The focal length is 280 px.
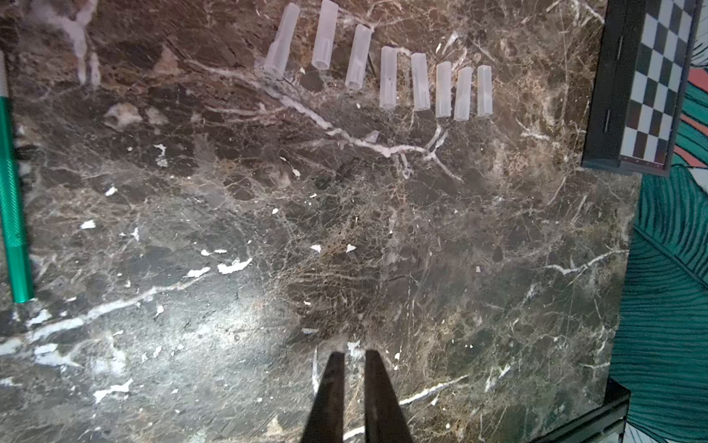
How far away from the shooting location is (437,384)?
0.976ft

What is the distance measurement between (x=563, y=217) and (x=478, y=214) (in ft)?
0.479

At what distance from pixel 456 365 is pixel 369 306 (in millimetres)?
132

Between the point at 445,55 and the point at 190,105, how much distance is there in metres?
0.203

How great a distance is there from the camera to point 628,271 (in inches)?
19.38

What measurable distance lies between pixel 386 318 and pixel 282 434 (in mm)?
116

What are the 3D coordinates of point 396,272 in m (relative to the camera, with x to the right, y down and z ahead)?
(0.037, 0.041, 0.253)

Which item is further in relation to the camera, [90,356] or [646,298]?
[646,298]

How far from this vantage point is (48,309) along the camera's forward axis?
0.156 m

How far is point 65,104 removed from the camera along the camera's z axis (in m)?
0.143

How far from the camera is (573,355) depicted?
405mm

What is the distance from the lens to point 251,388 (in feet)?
0.701

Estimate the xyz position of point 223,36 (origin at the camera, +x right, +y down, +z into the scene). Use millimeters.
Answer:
(-80, -105, 167)

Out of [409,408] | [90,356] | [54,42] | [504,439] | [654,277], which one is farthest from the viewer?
[654,277]

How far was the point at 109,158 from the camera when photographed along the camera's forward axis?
0.155 m

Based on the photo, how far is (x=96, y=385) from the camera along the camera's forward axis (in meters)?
0.172

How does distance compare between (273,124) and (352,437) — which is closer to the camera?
(273,124)

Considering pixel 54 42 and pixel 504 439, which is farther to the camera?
pixel 504 439

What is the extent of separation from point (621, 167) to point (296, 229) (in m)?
0.361

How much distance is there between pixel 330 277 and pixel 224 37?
0.550ft

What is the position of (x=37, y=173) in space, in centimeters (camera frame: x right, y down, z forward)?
(-16.2, -2.3, 14.4)

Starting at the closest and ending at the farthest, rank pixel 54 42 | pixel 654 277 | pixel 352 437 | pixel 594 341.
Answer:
pixel 54 42 → pixel 352 437 → pixel 594 341 → pixel 654 277

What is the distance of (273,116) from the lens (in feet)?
0.615
